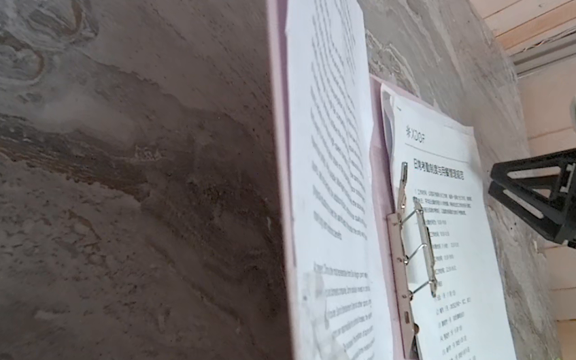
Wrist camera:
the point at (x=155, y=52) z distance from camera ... 8.1 inches.
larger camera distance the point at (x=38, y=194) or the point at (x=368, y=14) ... The point at (x=368, y=14).
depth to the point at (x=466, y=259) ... 17.3 inches.
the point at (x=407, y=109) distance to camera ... 15.6 inches.
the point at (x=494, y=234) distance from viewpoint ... 21.1 inches.
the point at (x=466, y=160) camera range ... 19.5 inches.
